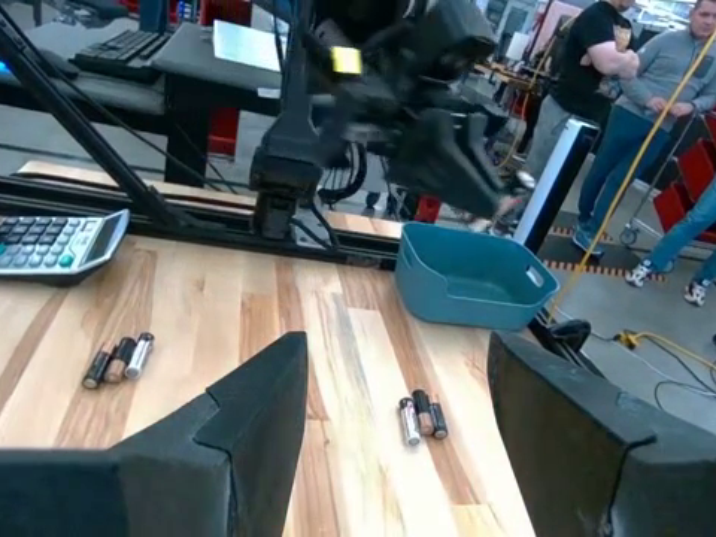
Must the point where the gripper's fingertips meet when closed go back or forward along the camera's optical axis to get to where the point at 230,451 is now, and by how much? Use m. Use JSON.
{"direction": "back", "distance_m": 0.049}

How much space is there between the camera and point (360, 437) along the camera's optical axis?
0.435 metres

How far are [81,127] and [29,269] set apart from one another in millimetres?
177

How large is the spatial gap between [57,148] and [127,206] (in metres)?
2.334

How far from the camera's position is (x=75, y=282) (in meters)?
0.505

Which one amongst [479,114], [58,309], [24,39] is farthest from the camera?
[24,39]

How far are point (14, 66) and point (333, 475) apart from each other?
1.727 ft

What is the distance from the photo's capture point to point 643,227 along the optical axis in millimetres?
3802

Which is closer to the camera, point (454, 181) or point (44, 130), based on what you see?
point (454, 181)

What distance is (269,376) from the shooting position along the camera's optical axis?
0.080m

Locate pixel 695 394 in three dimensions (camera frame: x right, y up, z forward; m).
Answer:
(1.596, -0.596, 2.273)

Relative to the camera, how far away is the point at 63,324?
0.454 meters

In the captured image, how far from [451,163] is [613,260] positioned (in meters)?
3.624

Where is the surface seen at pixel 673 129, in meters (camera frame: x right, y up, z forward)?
(2.184, 0.965, 3.343)

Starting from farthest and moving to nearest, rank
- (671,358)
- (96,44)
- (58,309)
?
(671,358) > (96,44) > (58,309)

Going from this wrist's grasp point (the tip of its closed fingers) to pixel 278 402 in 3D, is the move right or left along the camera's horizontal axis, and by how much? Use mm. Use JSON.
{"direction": "left", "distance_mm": 23}

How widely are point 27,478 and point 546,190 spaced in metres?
2.800

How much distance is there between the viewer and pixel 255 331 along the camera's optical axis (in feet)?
1.714

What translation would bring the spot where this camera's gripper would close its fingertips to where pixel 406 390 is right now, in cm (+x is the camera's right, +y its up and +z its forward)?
(4.2, -10.8, 39.8)

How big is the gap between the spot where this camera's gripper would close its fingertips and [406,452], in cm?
35.8

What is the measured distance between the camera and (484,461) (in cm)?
45.0

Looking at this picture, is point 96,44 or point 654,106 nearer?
point 96,44

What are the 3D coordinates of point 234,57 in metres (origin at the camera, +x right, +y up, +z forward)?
(-0.257, 0.442, 1.006)

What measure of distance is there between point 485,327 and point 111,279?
0.462m

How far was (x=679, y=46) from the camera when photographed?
9.064 feet

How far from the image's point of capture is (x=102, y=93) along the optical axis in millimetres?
864
